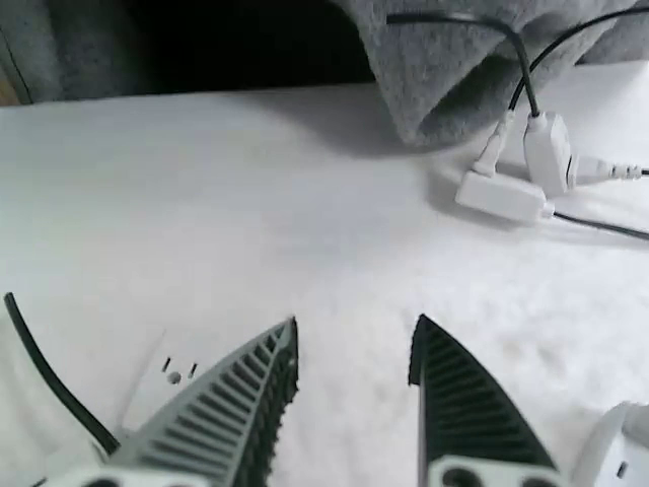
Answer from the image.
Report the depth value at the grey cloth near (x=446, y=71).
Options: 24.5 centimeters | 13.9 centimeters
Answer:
24.5 centimeters
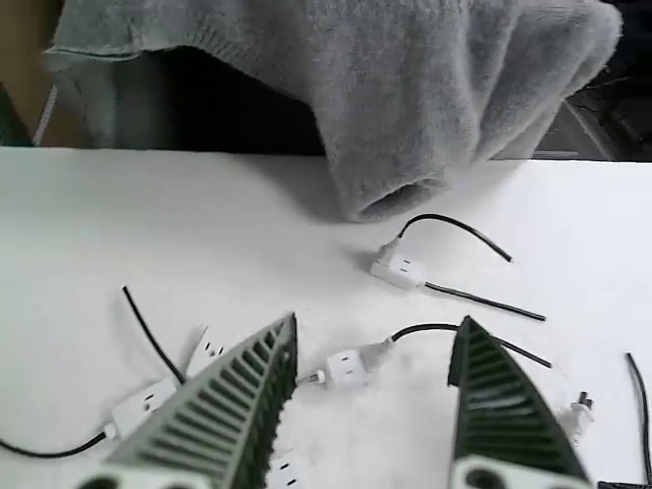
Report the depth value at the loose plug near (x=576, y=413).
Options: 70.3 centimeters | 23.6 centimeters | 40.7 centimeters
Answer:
40.7 centimeters
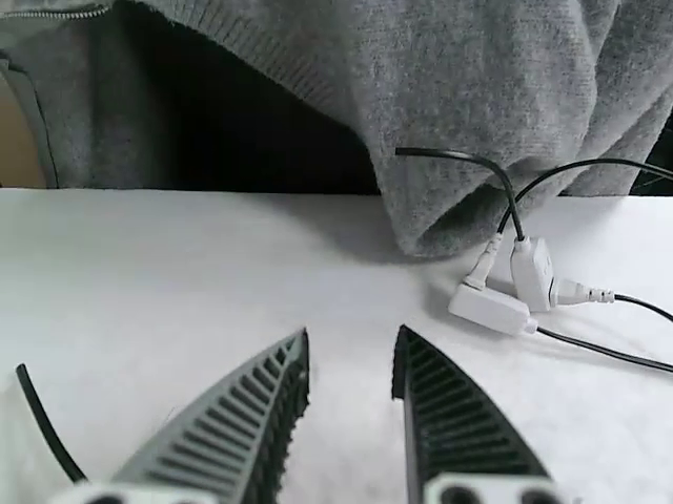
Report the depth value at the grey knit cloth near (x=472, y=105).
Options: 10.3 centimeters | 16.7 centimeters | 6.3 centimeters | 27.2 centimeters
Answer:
27.2 centimeters
